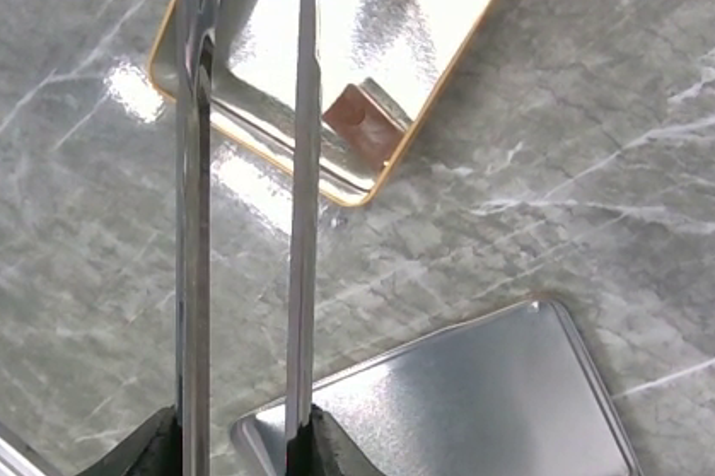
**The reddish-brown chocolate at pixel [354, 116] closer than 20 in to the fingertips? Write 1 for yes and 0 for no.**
1

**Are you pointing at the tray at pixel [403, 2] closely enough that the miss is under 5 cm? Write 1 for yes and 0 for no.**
0

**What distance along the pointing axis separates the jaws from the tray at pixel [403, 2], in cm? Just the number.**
22.1

